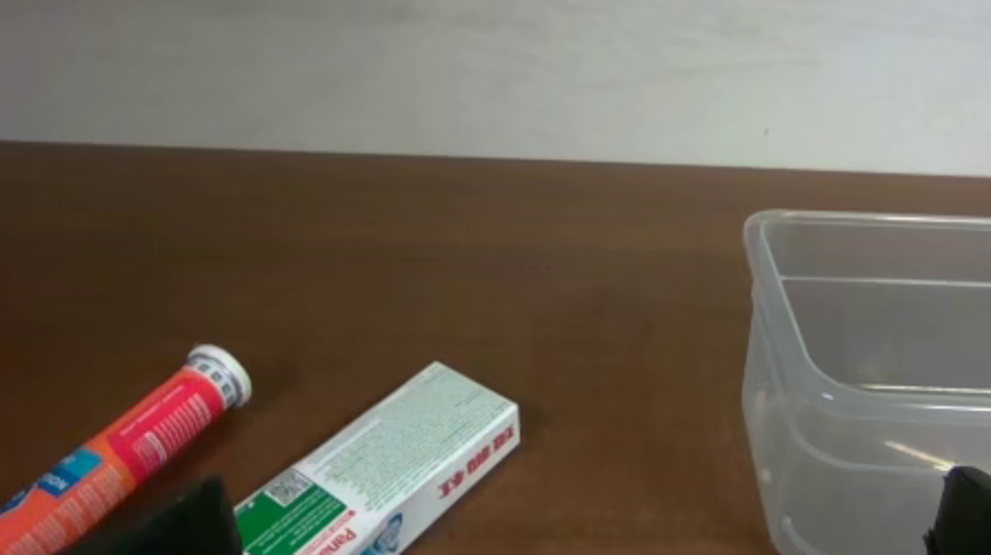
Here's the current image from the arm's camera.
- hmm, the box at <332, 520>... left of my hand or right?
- Left
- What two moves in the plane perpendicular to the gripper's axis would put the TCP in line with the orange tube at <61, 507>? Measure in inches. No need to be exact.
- Left: 8 inches and down: 5 inches
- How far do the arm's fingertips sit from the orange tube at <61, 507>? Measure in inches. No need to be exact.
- 11 inches
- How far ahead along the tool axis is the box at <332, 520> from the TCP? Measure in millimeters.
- 125 millimeters
